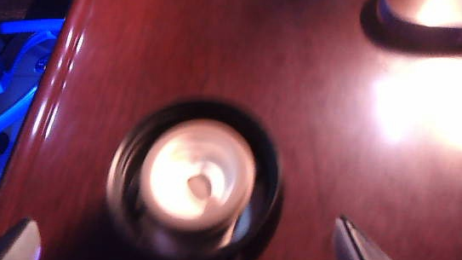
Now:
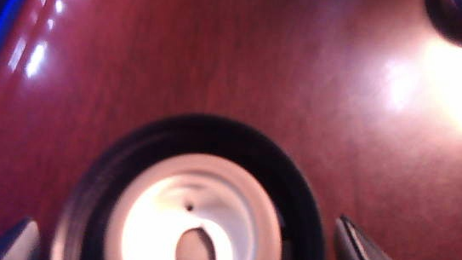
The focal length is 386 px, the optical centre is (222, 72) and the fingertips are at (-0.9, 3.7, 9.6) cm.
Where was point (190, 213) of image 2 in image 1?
[193, 165]
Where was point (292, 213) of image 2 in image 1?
[261, 162]
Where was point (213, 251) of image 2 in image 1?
[209, 184]
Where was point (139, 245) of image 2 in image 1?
[162, 183]
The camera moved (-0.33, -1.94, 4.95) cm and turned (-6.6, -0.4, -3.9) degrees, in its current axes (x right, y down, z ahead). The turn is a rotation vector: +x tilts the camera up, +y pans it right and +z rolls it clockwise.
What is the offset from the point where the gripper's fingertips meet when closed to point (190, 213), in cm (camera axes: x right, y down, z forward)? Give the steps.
Match in image 1: (193, 165)
Lens distortion: small
Corrected for the turn = (193, 165) rotated by (6.6, 0.4, 3.9) degrees = (192, 117)
Parallax in y = 117 - 213 = -96 px
Pixels from centre = 117 - 72 = 45 px
Depth = (focal length * move down - pixels from centre * move ahead) / parallax = (386 * (-1.94) - 45 * 4.95) / (-96) = (-748.84 - 222.75) / (-96) = -971.59 / (-96) = 10.1 cm
Right of the camera = (x - centre x) * depth / focal length = (190 - 222) * 10.1 / 386 = -0.8 cm
Down from the camera = (y - centre y) * depth / focal length = (213 - 72) * 10.1 / 386 = 3.7 cm
From the fingertips = (right, down, depth) - fingertips = (-0.8, 3.7, 10.1) - (-0.9, 3.7, 9.6) = (0.1, 0.0, 0.5) cm
Would closing now pinch that exact spot? yes
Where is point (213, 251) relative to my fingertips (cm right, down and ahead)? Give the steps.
Match in image 1: (209, 184)
Lens distortion: small
Corrected for the turn = (209, 184) rotated by (6.6, 0.4, 3.9) degrees = (206, 136)
Parallax in y = 136 - 251 = -115 px
Pixels from centre = 136 - 72 = 64 px
Depth = (focal length * move down - pixels from centre * move ahead) / parallax = (386 * (-1.94) - 64 * 4.95) / (-115) = (-748.84 - 316.8) / (-115) = -1065.64 / (-115) = 9.3 cm
Right of the camera = (x - centre x) * depth / focal length = (213 - 222) * 9.3 / 386 = -0.2 cm
Down from the camera = (y - centre y) * depth / focal length = (251 - 72) * 9.3 / 386 = 4.3 cm
From the fingertips = (right, down, depth) - fingertips = (-0.2, 4.3, 9.3) - (-0.9, 3.7, 9.6) = (0.7, 0.6, -0.3) cm
Would closing now pinch that exact spot? yes
